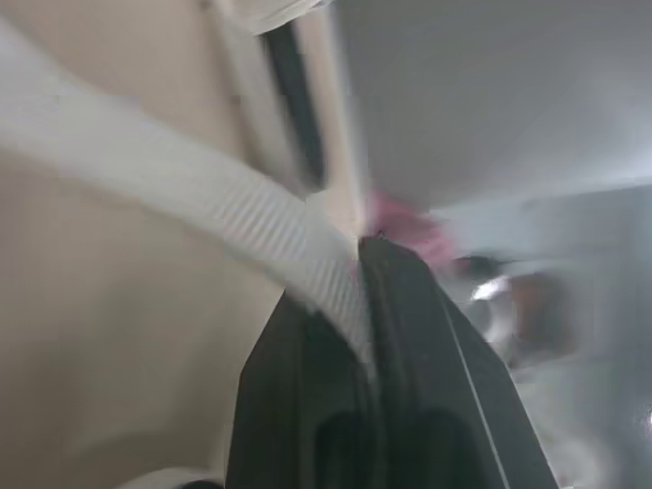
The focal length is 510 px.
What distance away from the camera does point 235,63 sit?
25.5 centimetres

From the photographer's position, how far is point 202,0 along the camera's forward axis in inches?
9.01

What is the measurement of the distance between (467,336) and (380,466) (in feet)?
0.063

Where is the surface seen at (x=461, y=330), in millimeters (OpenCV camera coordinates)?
(17, 11, 66)

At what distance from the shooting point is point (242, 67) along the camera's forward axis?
0.256 metres

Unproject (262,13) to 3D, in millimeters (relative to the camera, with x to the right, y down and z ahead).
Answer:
(-30, -110, 238)

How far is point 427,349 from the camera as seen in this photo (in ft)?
0.204

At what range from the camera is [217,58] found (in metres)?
0.240

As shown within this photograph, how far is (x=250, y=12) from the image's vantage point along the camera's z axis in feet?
0.781

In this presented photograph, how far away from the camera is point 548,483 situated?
56 mm

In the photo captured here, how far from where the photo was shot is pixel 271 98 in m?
0.263

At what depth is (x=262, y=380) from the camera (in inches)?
2.41

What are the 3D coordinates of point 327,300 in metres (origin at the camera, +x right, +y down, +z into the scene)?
(0.000, 0.007, 0.068)
